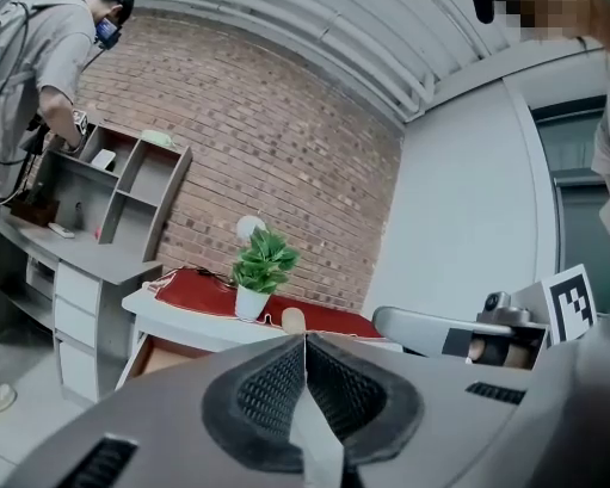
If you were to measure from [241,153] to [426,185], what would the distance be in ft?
4.409

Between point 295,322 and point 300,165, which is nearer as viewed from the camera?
point 295,322

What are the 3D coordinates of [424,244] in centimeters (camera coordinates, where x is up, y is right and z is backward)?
(0.2, 82.3, -111.6)

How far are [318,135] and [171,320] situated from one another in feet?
4.311

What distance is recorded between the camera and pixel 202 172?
882mm

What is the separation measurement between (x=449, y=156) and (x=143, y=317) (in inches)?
74.91

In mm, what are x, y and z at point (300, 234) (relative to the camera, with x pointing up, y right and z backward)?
(60, -30, -1131)

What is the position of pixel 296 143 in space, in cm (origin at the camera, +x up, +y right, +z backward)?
(66.2, -5.4, -110.2)

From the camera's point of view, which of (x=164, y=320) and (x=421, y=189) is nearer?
(x=164, y=320)

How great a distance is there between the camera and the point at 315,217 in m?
1.171

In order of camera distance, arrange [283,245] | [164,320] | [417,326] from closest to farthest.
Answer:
[417,326] < [164,320] < [283,245]

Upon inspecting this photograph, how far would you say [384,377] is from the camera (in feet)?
0.182

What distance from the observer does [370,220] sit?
4.494 ft

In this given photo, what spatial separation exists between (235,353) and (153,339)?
2.069 ft

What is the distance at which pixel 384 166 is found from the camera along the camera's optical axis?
1436 millimetres

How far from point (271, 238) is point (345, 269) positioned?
81.6 cm

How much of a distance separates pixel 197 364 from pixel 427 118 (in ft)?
7.213

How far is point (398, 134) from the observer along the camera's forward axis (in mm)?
1527

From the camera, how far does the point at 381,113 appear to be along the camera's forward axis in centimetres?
143.4

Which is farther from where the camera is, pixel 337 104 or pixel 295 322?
pixel 337 104

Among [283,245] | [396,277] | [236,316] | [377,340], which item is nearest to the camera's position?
[236,316]

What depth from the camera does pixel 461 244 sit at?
89.3 cm

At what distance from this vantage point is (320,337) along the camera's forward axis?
9.7 cm
